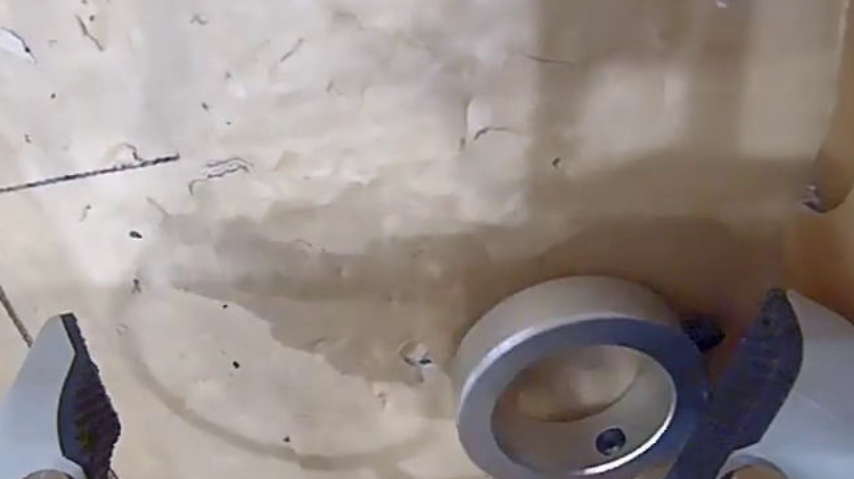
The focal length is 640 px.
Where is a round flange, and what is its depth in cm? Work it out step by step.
Pixel: (542, 321)
Edges: (459, 399), (705, 368)
Size in pixels = √((705 - 459)² + (399 - 368)²) = 248 px
Real size ≈ 5.6 cm
Distance = focal length · real size / size in pixels = 640 · 5.6 / 248 = 14.5 cm
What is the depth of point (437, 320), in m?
0.151
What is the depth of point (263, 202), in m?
0.139
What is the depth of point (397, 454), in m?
0.177
